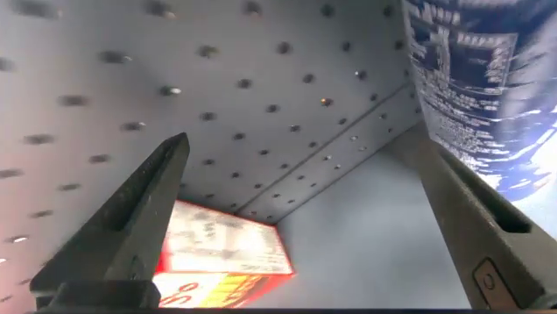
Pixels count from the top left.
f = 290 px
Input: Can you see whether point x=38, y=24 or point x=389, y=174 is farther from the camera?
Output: point x=389, y=174
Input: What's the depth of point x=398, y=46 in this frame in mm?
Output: 159
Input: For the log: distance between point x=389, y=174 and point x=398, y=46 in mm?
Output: 97
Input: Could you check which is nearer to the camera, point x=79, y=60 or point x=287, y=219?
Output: point x=79, y=60
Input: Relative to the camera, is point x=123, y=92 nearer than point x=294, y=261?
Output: Yes.
